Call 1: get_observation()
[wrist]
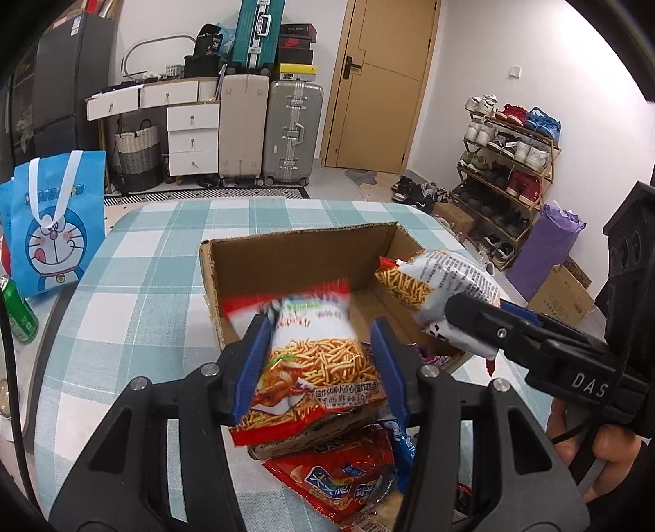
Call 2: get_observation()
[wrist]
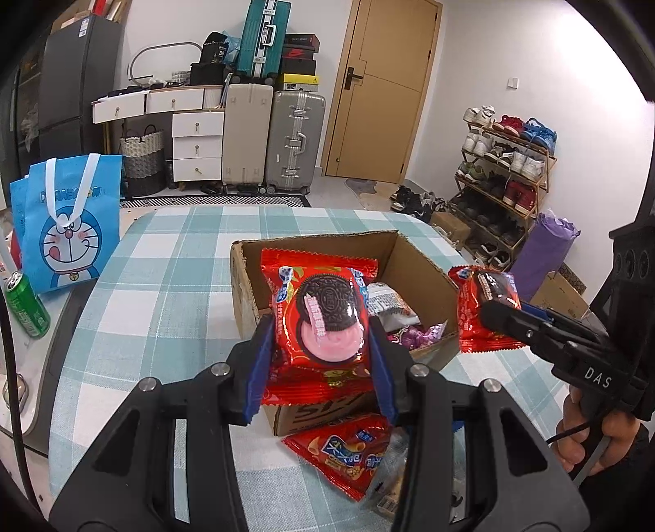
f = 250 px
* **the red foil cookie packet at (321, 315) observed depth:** 10.7 cm
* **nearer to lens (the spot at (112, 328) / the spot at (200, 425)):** The spot at (200, 425)
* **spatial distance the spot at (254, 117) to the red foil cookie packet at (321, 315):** 180.8 cm
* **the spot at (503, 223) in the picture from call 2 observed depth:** 159.3 cm
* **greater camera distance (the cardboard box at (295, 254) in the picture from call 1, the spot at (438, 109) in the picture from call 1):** The spot at (438, 109) in the picture from call 1
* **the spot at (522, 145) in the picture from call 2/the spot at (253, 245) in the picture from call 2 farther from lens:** The spot at (522, 145) in the picture from call 2
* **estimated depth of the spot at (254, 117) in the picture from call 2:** 153.8 cm
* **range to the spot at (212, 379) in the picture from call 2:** 6.5 cm
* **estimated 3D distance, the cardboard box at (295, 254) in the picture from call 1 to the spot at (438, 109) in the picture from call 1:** 318.0 cm
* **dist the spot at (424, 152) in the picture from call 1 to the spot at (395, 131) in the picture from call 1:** 45.9 cm
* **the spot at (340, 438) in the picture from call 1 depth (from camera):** 16.2 cm
